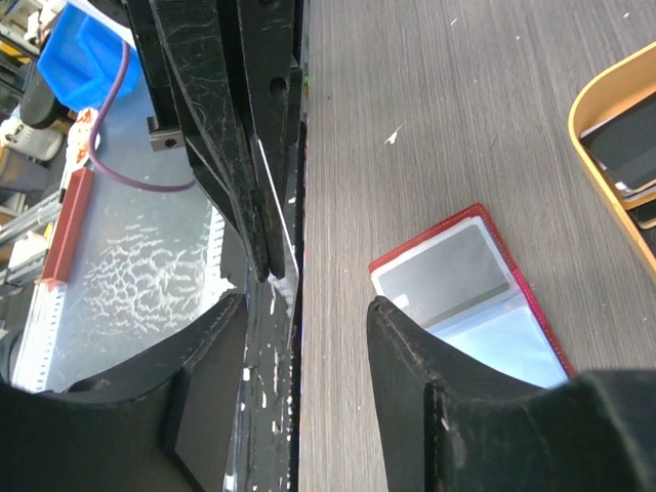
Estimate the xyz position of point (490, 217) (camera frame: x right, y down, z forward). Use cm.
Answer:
(11.9, -2.1, 33.1)

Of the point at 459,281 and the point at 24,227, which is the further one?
the point at 24,227

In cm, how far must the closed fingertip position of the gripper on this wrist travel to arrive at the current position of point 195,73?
9.6

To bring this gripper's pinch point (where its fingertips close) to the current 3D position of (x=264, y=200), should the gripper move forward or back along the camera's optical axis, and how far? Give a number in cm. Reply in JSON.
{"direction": "forward", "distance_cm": 4.1}

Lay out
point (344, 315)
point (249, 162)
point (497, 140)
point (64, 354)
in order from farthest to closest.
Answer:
point (64, 354) → point (344, 315) → point (497, 140) → point (249, 162)

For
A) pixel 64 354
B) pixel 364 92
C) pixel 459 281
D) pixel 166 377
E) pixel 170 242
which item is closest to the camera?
pixel 166 377

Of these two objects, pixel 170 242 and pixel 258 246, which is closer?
pixel 258 246

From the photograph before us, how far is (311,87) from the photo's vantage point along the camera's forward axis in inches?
19.77

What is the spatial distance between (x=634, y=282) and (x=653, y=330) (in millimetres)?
29

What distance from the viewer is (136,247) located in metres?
0.602

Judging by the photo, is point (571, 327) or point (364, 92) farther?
point (364, 92)

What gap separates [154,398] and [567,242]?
0.298 metres

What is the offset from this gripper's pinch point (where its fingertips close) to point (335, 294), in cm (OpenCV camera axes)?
(1.5, 2.3, 24.2)

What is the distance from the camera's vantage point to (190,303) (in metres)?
0.496

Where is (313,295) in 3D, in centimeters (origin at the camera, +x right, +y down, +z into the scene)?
(-1.4, 4.5, 40.6)

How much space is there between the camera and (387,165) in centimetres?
40.4

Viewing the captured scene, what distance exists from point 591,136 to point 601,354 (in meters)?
0.135

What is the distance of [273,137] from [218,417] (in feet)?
0.384

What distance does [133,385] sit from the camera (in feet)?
0.235

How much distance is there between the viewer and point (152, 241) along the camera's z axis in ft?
1.916

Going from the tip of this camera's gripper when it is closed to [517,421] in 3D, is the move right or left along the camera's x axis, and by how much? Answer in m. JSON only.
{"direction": "right", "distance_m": 0.028}

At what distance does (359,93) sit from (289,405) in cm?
30.9

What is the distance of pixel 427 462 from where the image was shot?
2.81 inches

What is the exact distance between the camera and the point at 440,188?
1.201 ft

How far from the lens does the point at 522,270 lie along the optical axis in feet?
1.013

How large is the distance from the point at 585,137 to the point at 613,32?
101mm

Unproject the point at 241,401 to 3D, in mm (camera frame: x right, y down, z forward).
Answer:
(-81, 146, 411)
